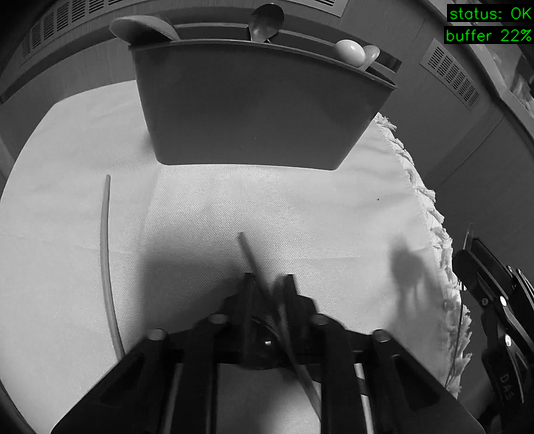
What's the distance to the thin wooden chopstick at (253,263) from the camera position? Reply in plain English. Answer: Looking through the camera, the thin wooden chopstick at (253,263) is about 5.3 inches away.
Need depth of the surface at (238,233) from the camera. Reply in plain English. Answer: The picture puts the surface at (238,233) at a depth of 5.6 inches.
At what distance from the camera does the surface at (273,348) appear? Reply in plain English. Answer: In camera coordinates, the surface at (273,348) has a depth of 4.1 inches.
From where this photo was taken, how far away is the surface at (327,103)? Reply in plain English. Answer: From the lens, the surface at (327,103) is about 4.8 inches away.
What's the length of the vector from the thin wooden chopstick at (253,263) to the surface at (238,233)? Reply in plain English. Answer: Measured in 3D, the distance from the thin wooden chopstick at (253,263) to the surface at (238,233) is 0.9 inches.
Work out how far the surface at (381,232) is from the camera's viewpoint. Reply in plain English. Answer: Looking through the camera, the surface at (381,232) is about 6.6 inches away.
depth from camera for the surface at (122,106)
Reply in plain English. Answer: The camera depth at the surface at (122,106) is 7.2 inches.
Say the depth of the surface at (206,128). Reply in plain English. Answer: Seen from the camera, the surface at (206,128) lies at a depth of 5.2 inches.
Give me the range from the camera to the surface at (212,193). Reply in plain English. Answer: The picture puts the surface at (212,193) at a depth of 6.0 inches.
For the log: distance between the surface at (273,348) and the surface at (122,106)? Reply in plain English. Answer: The direct distance between the surface at (273,348) and the surface at (122,106) works out to 12.1 inches.
